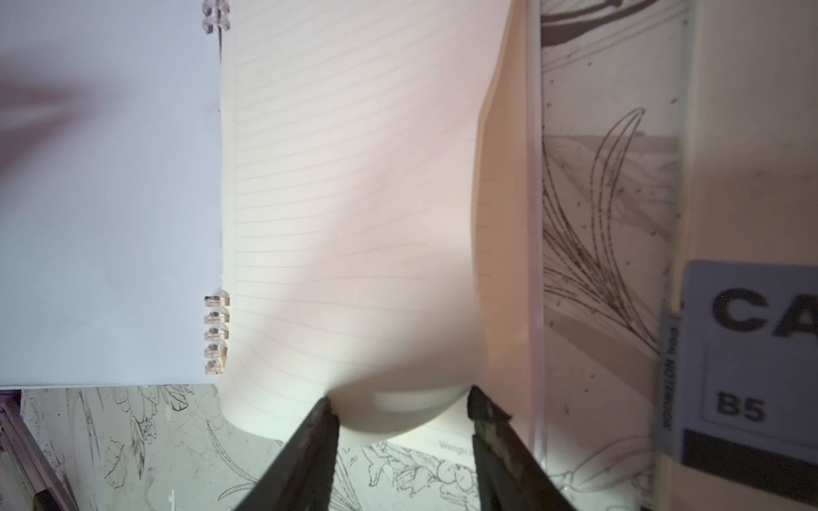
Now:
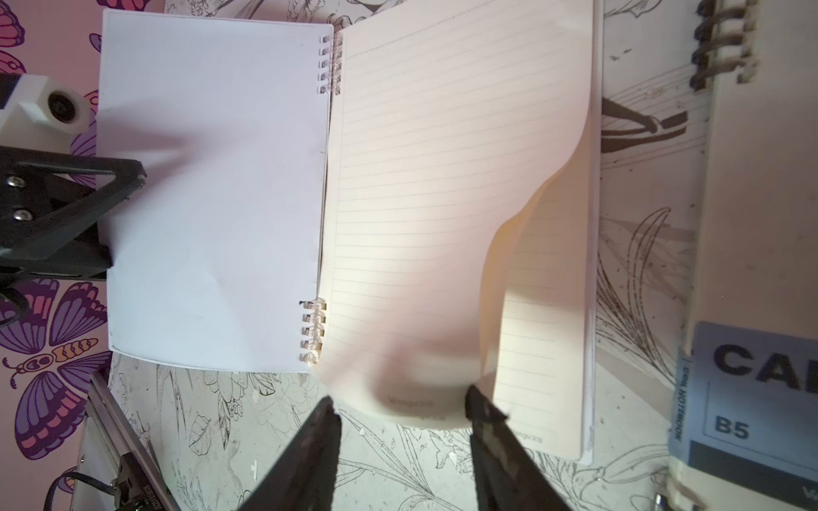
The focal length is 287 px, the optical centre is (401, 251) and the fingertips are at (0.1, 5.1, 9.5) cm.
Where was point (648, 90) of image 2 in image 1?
out of view
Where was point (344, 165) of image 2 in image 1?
[240, 121]
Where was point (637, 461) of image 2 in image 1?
[614, 460]
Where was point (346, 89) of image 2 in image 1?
[236, 21]
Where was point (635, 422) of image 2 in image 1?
[609, 409]
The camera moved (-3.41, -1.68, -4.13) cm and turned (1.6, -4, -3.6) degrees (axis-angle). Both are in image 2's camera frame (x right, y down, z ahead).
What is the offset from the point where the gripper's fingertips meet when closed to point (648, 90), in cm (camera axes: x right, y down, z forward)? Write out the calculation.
Same point in image 1: out of view, so can't triangulate
Depth by eye ≈ 13.4 cm
Right of the camera ≈ 11.6 cm
Down from the camera ≈ -7.0 cm
From the fingertips = (right, down, depth) − fingertips = (11.6, -7.0, 13.4) − (0.1, 5.1, 9.5) = (11.5, -12.1, 3.9) cm
Between the fingers? no
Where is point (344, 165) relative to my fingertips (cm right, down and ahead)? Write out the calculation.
Same point in image 1: (240, 121)
Lens distortion: small
Without the rotation = (240, 121) rotated by (-1.6, 4, 3.6) degrees = (275, 126)
Disparity in x = 275 − 344 = -69 px
Pixels from centre = 275 − 401 = -126 px
Depth = (focal length × move right − pixels from centre × move ahead) / disparity = (287 × (-3.41) − (-126) × (-4.13)) / (-69) = (-978.67 − 520.38) / (-69) = -1499.05 / (-69) = 21.7 cm
Right of the camera ≈ -4.3 cm
Down from the camera ≈ -6.0 cm
From the fingertips = (right, down, depth) − fingertips = (-4.3, -6.0, 21.7) − (0.1, 5.1, 9.5) = (-4.4, -11.1, 12.2) cm
Between the fingers? no
